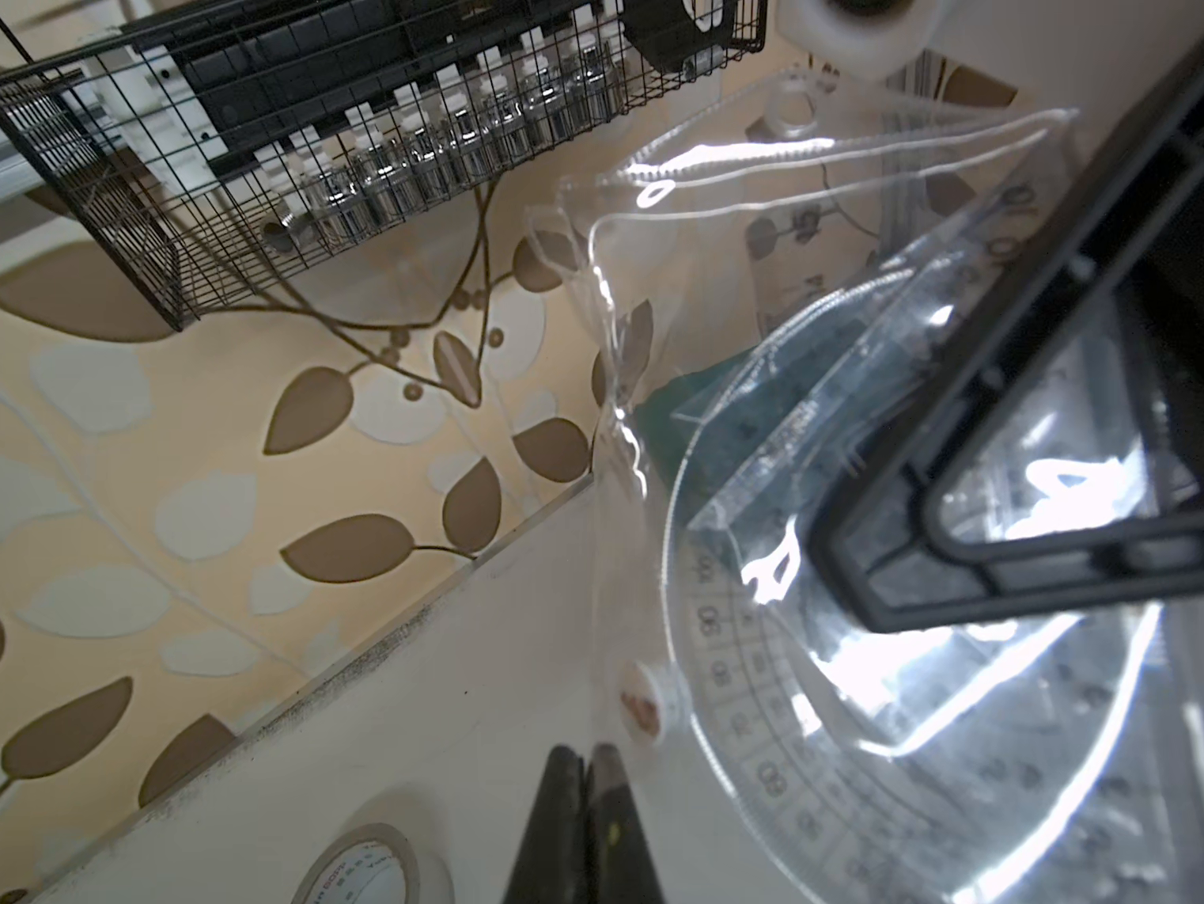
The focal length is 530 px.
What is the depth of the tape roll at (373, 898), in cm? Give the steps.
Real size ≈ 9.8 cm
Edges: (299, 886), (451, 886)
Size in the image = 451 - 299 = 152 px
Depth = focal length × real size / size in the image = 530 × 9.8 / 152 = 34.2 cm
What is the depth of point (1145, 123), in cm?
7.1
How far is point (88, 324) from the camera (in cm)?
35.1
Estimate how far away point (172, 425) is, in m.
0.397
